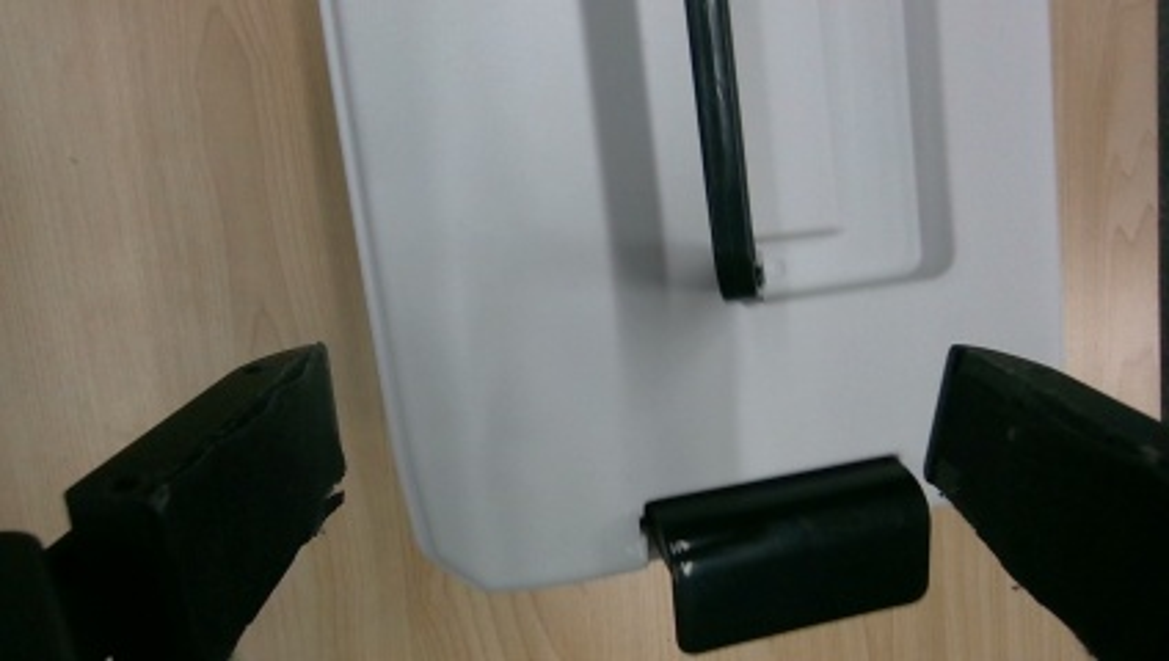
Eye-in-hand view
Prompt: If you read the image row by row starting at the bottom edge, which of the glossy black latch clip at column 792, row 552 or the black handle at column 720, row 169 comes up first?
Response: the glossy black latch clip

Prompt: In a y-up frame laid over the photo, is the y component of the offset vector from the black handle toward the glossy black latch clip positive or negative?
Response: negative

